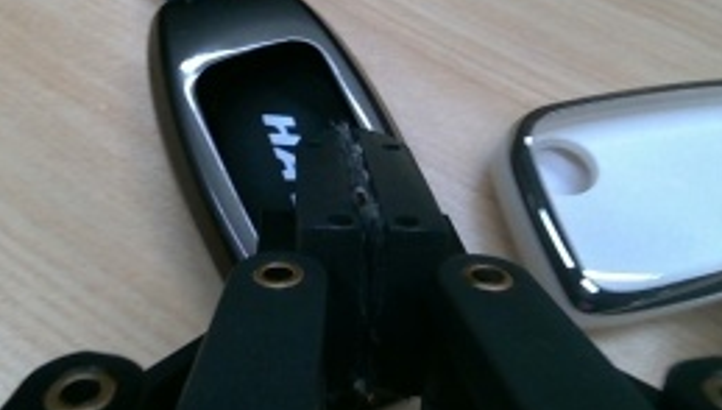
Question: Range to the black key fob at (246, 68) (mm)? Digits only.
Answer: 101

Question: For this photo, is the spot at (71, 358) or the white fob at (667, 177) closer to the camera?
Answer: spot at (71, 358)

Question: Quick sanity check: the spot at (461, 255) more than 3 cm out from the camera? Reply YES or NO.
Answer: YES

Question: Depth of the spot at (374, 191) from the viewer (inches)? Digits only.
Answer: 3.3

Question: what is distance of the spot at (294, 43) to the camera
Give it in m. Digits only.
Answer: 0.106

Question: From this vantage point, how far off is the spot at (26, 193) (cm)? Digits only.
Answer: 11.4

